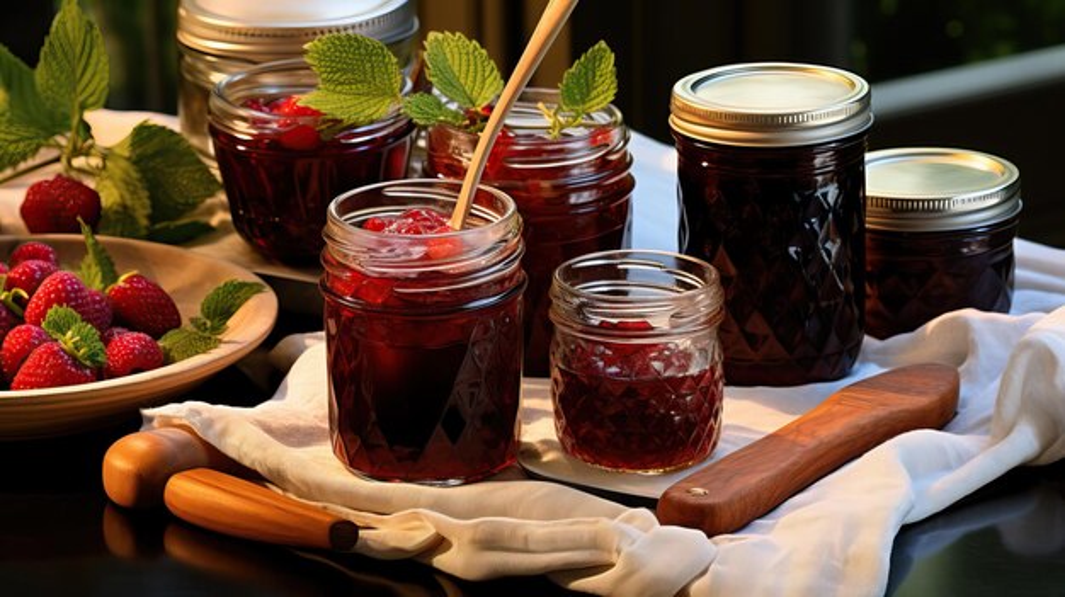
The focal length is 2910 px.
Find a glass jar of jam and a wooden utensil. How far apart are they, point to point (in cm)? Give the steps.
Glass jar of jam: pixel (776, 213), depth ~ 108.9 cm
Wooden utensil: pixel (810, 446), depth ~ 102.7 cm
Difference across the image ~ 8.4 cm
Depth difference = 108.9 - 102.7 = 6.2 cm
Straight-line distance = sqrt(difference across the image**2 + depth difference**2) = sqrt(8.4**2 + 6.2**2) = 10.4 cm
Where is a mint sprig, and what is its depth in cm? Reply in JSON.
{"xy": [208, 320], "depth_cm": 113.8}
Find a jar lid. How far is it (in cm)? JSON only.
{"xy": [771, 104], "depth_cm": 110.1}
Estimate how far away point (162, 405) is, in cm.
109.5
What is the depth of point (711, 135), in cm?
108.7
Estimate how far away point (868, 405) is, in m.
1.062
